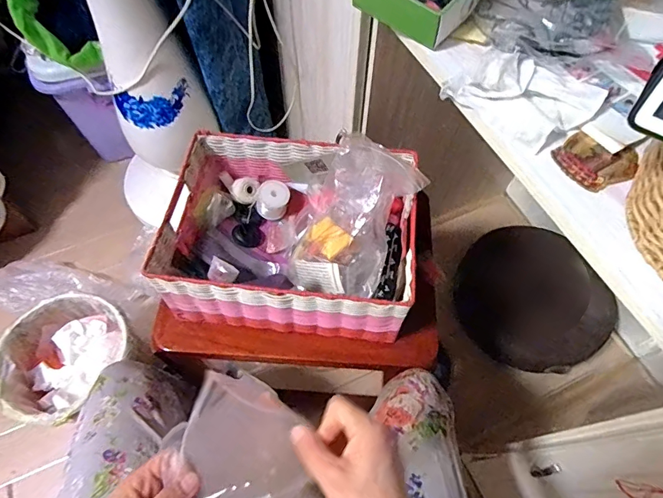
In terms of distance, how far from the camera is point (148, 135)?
3.437 ft

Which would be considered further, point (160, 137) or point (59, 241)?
point (59, 241)

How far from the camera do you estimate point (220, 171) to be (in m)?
0.72

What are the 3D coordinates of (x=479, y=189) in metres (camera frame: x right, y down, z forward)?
(0.465, -0.189, 1.348)

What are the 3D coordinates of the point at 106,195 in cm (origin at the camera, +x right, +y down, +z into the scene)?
(-74.0, -17.6, 140.9)

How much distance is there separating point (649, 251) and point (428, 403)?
31.5cm

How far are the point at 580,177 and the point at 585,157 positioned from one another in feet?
0.08

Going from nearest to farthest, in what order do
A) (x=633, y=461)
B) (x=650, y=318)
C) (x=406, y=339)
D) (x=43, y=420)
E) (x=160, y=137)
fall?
(x=650, y=318), (x=633, y=461), (x=406, y=339), (x=43, y=420), (x=160, y=137)

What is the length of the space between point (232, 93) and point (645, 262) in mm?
969

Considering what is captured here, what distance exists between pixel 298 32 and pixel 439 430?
0.83 metres

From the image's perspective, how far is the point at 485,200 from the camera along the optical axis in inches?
54.04

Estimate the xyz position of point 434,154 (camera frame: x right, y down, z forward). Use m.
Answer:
(0.242, -0.223, 1.008)

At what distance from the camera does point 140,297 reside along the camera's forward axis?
1182 millimetres

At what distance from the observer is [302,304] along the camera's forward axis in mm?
561

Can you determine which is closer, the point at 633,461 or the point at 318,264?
the point at 633,461

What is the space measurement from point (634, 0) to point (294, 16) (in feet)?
2.03

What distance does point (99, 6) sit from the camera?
2.743 feet

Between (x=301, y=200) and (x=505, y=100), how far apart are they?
1.232 feet

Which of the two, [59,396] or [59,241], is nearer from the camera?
[59,396]

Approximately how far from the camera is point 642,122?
11.29 inches

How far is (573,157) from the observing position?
16.55 inches

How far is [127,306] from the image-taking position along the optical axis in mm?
1179

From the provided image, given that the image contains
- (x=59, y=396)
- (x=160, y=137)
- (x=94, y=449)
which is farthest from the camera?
(x=160, y=137)
